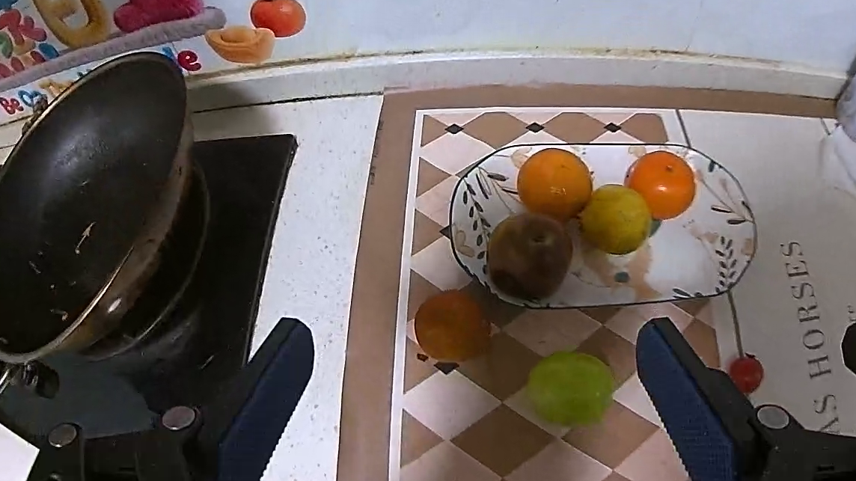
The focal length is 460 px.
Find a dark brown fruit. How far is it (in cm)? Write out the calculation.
Pixel: (529, 252)
Edges: (519, 297), (538, 214)
Size in the image = √((538 - 519)² + (297 - 214)²) = 85 px
Physical size ≈ 6.3 cm
Depth = focal length × physical size / size in the image = 460 × 6.3 / 85 = 34.1 cm
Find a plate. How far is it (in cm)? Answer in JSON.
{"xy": [695, 255], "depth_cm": 37.4}
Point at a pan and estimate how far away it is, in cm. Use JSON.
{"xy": [88, 194], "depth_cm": 36.3}
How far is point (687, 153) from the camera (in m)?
0.412
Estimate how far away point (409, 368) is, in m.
0.341
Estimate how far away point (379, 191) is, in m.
0.432
